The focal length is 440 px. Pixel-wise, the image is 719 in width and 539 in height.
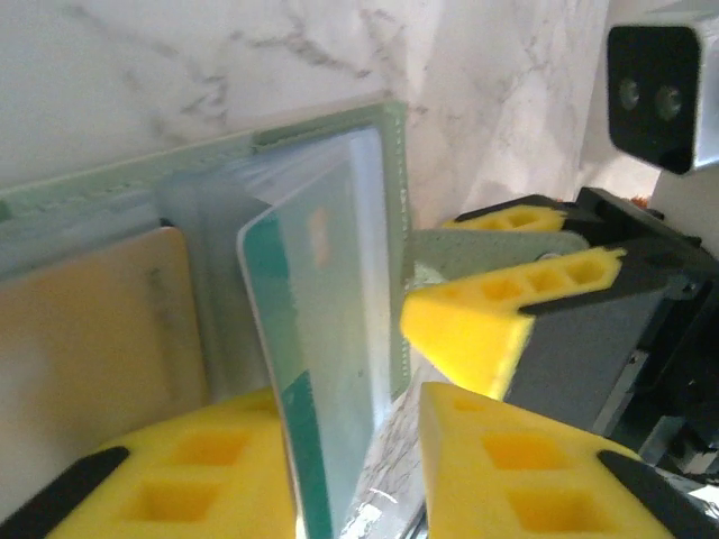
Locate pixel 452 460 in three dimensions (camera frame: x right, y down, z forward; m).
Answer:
(0.014, 0.028, 0.063)

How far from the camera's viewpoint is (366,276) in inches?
4.81

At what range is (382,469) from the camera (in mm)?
185

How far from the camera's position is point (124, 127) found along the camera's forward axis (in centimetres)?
6.6

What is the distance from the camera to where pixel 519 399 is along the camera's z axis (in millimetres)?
125

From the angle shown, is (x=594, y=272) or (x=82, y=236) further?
(x=594, y=272)

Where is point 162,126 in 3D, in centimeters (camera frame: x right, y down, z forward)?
(-3.2, -2.3, 7.1)

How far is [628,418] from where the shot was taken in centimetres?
14.0

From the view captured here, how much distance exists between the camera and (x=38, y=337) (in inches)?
2.41

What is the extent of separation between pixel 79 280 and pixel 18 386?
0.016 m

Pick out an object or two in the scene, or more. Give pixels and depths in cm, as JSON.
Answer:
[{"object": "tan-gold card", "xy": [79, 338], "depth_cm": 6.5}, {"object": "teal-blue card", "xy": [327, 338], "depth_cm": 10.0}]

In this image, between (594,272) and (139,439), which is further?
(594,272)

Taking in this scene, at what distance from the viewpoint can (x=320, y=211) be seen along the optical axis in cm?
9.8

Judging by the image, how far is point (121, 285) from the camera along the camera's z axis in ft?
0.228

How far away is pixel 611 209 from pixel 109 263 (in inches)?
6.21

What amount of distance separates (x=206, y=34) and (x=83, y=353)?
0.182 feet

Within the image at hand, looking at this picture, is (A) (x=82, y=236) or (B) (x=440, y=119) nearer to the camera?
(A) (x=82, y=236)

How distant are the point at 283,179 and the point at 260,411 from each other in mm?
47
